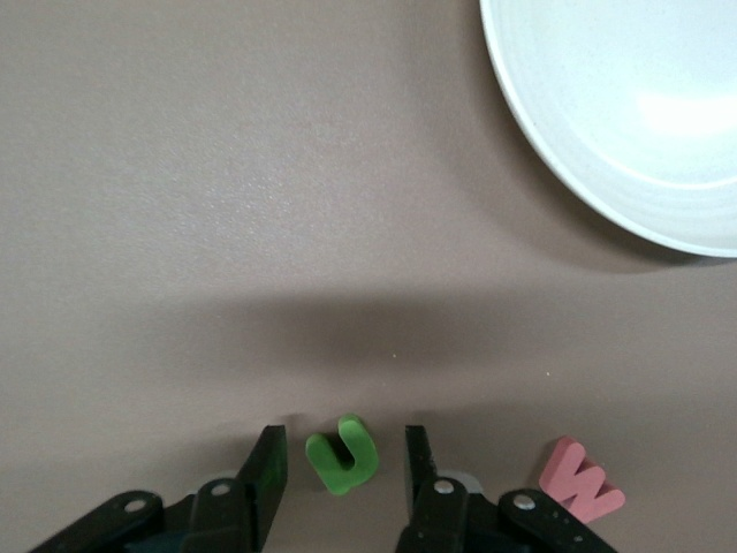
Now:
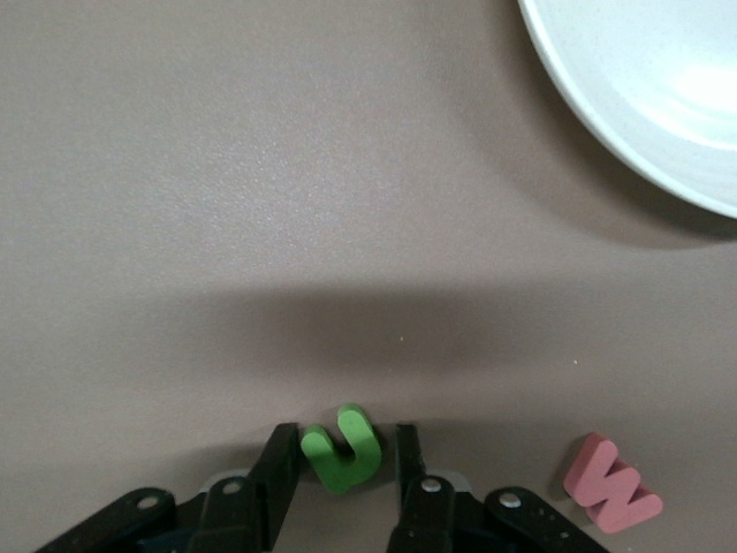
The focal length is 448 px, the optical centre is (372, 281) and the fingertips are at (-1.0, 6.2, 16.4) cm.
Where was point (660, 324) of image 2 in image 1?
[621, 340]
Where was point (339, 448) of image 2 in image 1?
[339, 454]
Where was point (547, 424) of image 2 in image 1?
[524, 429]
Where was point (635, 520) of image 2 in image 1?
[601, 512]
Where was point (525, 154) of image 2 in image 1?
[501, 192]
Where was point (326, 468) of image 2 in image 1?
[328, 472]
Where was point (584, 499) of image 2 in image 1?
[557, 494]
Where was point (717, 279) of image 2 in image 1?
[670, 299]
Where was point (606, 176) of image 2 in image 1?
[572, 211]
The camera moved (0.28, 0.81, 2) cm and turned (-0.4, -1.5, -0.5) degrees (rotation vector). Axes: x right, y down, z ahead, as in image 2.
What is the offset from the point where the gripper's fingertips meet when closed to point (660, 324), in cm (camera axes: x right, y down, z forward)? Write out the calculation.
In image 1: (621, 340)
Lens distortion: small
With the camera's turn undone = (621, 340) rotated by (0.4, 1.5, 0.5) degrees = (636, 340)
Parallax in x = 636 - 660 = -24 px
Pixels from centre = 636 - 372 = 264 px
Depth = (focal length * move right - pixels from centre * move ahead) / parallax = (448 * 0.28 - 264 * 2) / (-24) = (125.44 - 528) / (-24) = -402.56 / (-24) = 16.8 cm
Right of the camera = (x - centre x) * depth / focal length = (660 - 372) * 16.8 / 448 = 10.8 cm
Down from the camera = (y - centre y) * depth / focal length = (324 - 281) * 16.8 / 448 = 1.6 cm
From the fingertips = (right, down, depth) - fingertips = (10.8, 1.6, 16.8) - (-1.0, 6.2, 16.4) = (11.8, -4.6, 0.4) cm
Between the fingers? no
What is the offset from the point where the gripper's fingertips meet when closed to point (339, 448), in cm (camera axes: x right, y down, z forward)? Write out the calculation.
In image 1: (339, 454)
Lens distortion: small, but there's too little parallax to triangulate reliably
Estimated depth: about 15.6 cm
Right of the camera = (x - centre x) * depth / focal length = (339 - 372) * 15.6 / 448 = -1.1 cm
Down from the camera = (y - centre y) * depth / focal length = (448 - 281) * 15.6 / 448 = 5.8 cm
From the fingertips = (right, down, depth) - fingertips = (-1.1, 5.8, 15.6) - (-1.0, 6.2, 16.4) = (-0.1, -0.4, -0.8) cm
Between the fingers? yes
